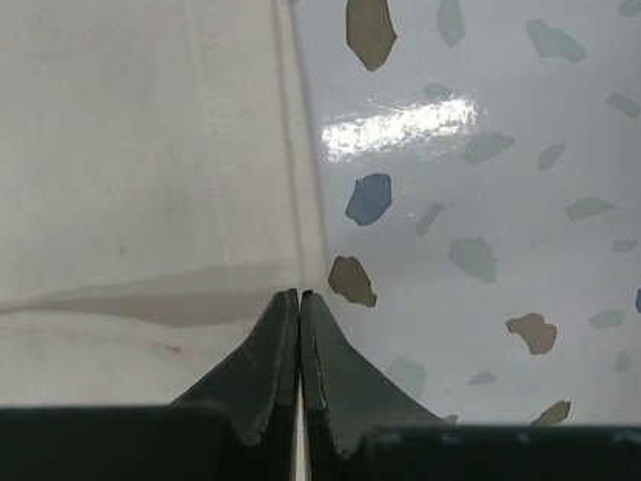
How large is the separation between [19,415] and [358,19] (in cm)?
13.5

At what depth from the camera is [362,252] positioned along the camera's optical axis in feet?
0.577

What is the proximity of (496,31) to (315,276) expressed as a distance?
0.082 metres

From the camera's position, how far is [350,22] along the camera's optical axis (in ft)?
0.489

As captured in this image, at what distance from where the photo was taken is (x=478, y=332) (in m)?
0.193

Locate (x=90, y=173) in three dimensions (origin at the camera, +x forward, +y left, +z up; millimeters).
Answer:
(156, 60, 18)

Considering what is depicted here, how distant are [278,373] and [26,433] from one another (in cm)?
6.2

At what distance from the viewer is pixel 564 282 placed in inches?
7.43

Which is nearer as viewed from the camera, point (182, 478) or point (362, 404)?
point (182, 478)

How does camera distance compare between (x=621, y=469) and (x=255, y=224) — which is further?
(x=255, y=224)

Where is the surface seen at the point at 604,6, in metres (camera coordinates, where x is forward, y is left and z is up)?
(0.155, -0.073, 0.060)

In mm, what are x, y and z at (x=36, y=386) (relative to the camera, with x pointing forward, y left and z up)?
(179, 86, -44)

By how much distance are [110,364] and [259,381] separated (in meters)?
0.107

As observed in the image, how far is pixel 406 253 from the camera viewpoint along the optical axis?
17.8cm

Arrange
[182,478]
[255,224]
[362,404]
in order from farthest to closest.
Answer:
[255,224]
[362,404]
[182,478]

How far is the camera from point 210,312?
6.98 inches

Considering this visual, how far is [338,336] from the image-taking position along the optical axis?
0.112 metres

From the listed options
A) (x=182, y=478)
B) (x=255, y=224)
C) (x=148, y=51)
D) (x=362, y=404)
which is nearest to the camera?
(x=182, y=478)

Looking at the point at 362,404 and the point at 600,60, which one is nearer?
the point at 362,404

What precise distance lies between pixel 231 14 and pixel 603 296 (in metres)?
0.140

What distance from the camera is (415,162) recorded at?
0.166 metres

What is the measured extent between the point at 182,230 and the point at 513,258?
0.320 ft

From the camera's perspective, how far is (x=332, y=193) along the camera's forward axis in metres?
0.167
